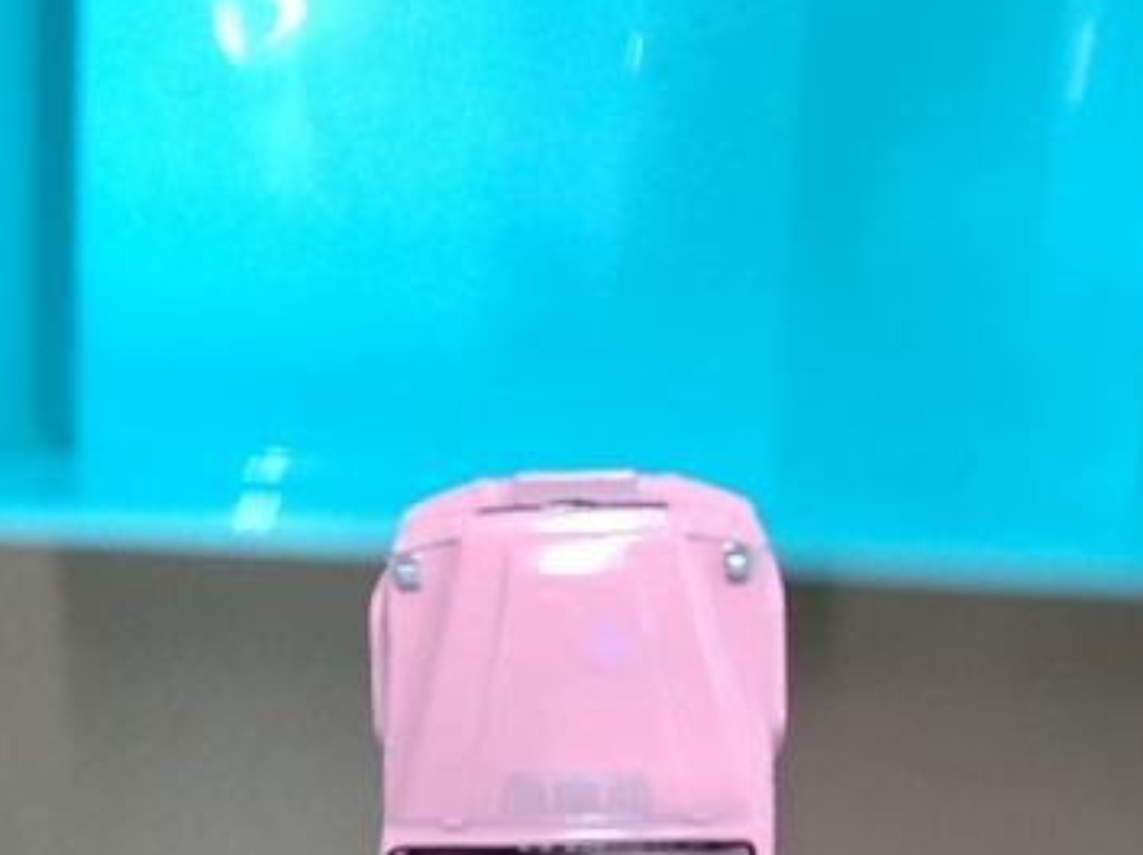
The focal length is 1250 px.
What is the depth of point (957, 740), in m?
0.352
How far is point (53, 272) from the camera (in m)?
0.303
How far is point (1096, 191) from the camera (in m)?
0.343
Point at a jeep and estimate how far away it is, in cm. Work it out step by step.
Position in the image: (579, 717)
Edge pixels: (376, 728), (783, 714)
Span in pixels = sqrt((783 - 376)^2 + (728 - 714)^2) = 407 px
Physical span ≈ 5.2 cm
Depth = focal length * physical span / span in pixels = 1250 * 5.2 / 407 = 16.0 cm
